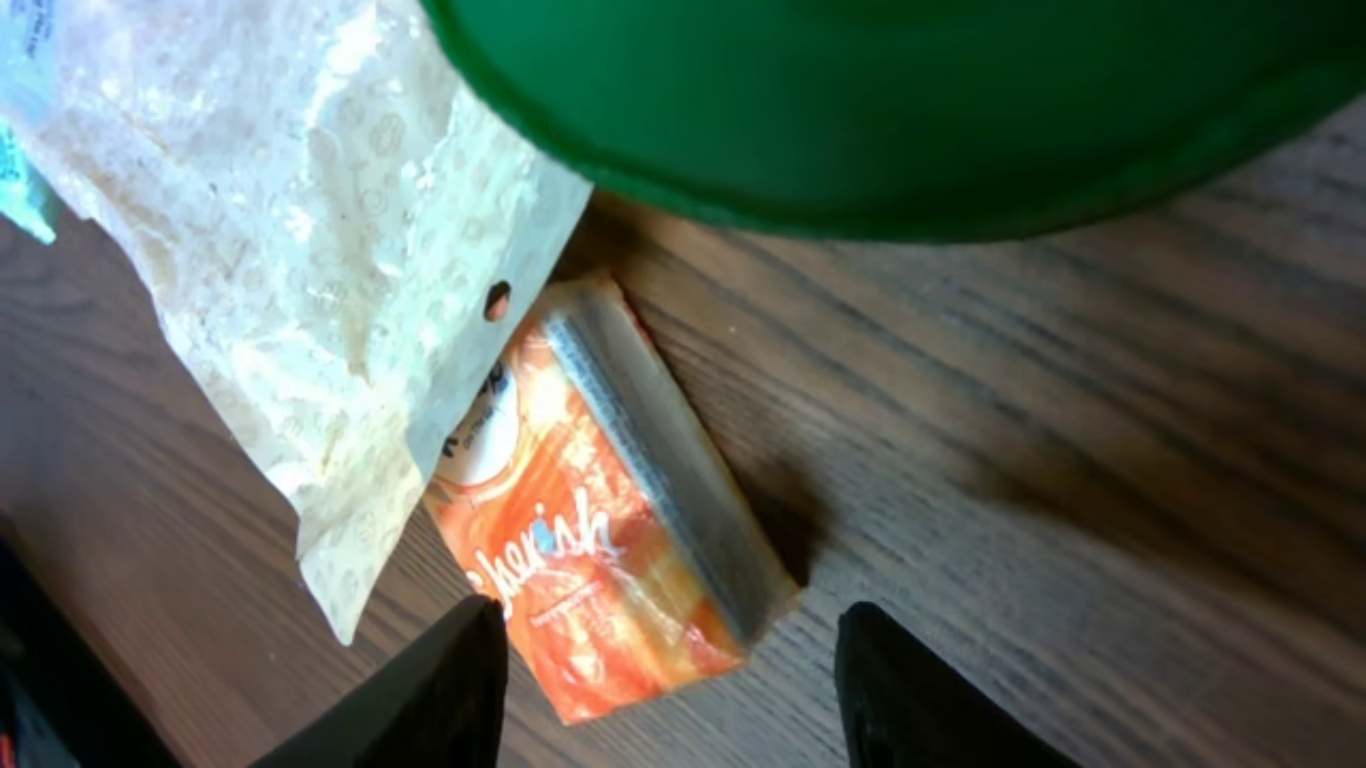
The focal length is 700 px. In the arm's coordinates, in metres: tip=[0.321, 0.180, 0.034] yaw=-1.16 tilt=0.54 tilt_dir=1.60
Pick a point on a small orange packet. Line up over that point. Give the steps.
Small orange packet: at (609, 532)
Where the gripper would land: (787, 519)
Error right in the picture: about -0.021 m
Error up in the picture: about 0.004 m
Picture right, in the arm's axes = (cos(yaw), sin(yaw)) = (cos(-1.16), sin(-1.16)) = (0.399, -0.917)
Picture up, in the arm's axes = (-sin(yaw), cos(yaw)) = (0.917, 0.399)
Move = error right * picture right + error up * picture up = -0.021 * (0.399, -0.917) + 0.004 * (0.917, 0.399) = (-0.005, 0.021) m
Target = tip + move = (0.321, 0.180) + (-0.005, 0.021) = (0.316, 0.201) m
Length of the move = sqrt((-0.005)^2 + 0.021^2) = 0.022 m
Lined up already (within 0.02 m)? 0.022 >= 0.02, so no
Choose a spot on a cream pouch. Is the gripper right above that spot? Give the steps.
Cream pouch: at (280, 254)
Where the gripper would land: (787, 519)
Error right in the picture: about -0.107 m
Error up in the picture: about 0.048 m
Picture right, in the arm's axes = (cos(yaw), sin(yaw)) = (cos(-1.16), sin(-1.16)) = (0.399, -0.917)
Picture up, in the arm's axes = (-sin(yaw), cos(yaw)) = (0.917, 0.399)
Move = error right * picture right + error up * picture up = -0.107 * (0.399, -0.917) + 0.048 * (0.917, 0.399) = (0.001, 0.117) m
Target = tip + move = (0.321, 0.180) + (0.001, 0.117) = (0.322, 0.297) m
Length of the move = sqrt(0.001^2 + 0.117^2) = 0.117 m
Lined up (within 0.02 m)? 0.117 >= 0.02, so no
